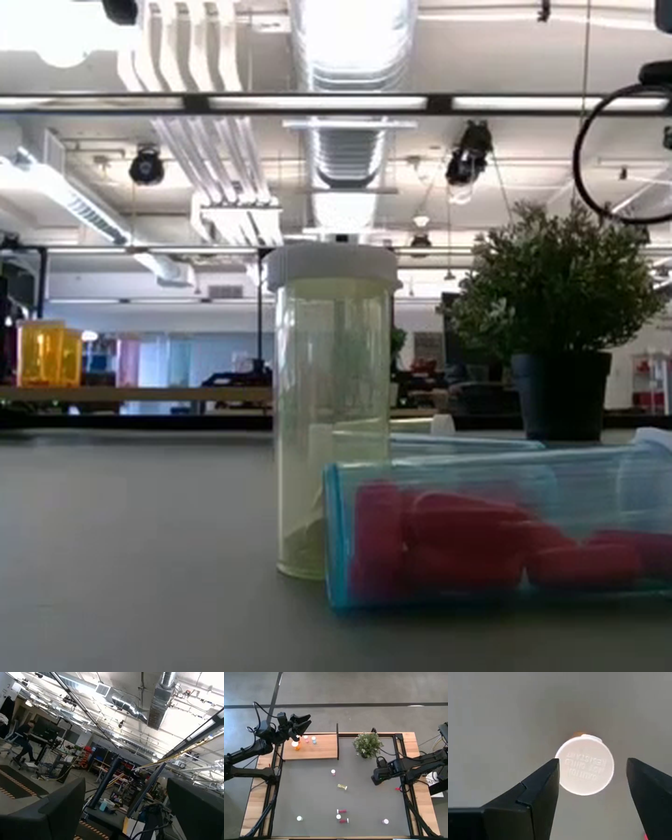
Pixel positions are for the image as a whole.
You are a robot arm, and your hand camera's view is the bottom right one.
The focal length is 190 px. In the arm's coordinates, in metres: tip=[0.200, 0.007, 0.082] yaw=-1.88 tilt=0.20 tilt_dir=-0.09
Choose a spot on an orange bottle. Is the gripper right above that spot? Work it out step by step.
Orange bottle: at (585, 765)
Spot straight below the gripper: (596, 757)
Gap right in the image ≈ -0.008 m
Gap up in the image ≈ -0.007 m
Image right, in the arm's axes = (cos(yaw), sin(yaw)) = (cos(-1.88), sin(-1.88)) = (-0.304, -0.953)
Image up, in the arm's axes = (-sin(yaw), cos(yaw)) = (0.953, -0.304)
Move = gap right × image right + gap up × image up = -0.008 × (-0.304, -0.953) + (-0.007) × (0.953, -0.304) = (-0.004, 0.010) m
New position = tip + move = (0.200, 0.007) + (-0.004, 0.010) = (0.196, 0.017) m
Distance to move = √((-0.004)² + 0.010²) = 0.011 m
Lined up (within 0.02 m)? 0.011 < 0.02, so yes
